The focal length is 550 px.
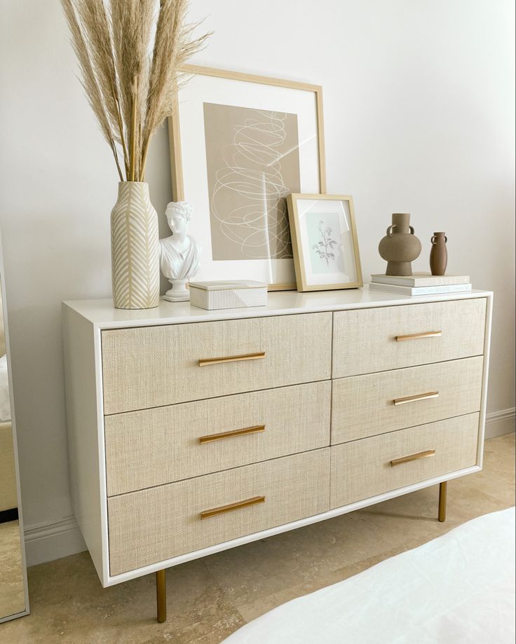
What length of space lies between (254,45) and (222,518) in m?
1.52

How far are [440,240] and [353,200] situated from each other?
16.7 inches

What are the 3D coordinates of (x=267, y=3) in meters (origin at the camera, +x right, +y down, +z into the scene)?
(0.03, -1.08, 1.86)

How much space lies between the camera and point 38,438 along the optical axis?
5.42 feet

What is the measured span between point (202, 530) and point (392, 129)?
5.56ft

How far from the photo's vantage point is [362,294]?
1.81 m

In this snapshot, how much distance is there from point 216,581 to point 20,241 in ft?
3.75

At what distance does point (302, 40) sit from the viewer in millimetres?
1946

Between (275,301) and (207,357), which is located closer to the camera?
(207,357)

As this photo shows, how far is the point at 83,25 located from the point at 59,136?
0.31m

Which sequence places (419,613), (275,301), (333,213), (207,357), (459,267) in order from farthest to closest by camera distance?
(459,267)
(333,213)
(275,301)
(207,357)
(419,613)

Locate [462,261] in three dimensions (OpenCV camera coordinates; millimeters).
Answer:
(941, -281, 2512)

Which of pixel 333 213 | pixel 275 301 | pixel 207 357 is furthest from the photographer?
pixel 333 213

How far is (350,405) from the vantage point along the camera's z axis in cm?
162

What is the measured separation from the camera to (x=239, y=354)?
55.4 inches

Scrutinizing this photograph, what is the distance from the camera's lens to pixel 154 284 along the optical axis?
148cm

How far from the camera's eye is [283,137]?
1926 mm

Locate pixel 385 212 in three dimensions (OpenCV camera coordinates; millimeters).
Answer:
(522, -448, 2236)

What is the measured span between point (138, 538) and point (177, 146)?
1143mm

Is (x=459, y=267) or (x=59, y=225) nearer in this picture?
(x=59, y=225)

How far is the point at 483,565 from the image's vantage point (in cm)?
63

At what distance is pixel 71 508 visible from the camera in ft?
5.64

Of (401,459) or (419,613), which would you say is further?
(401,459)
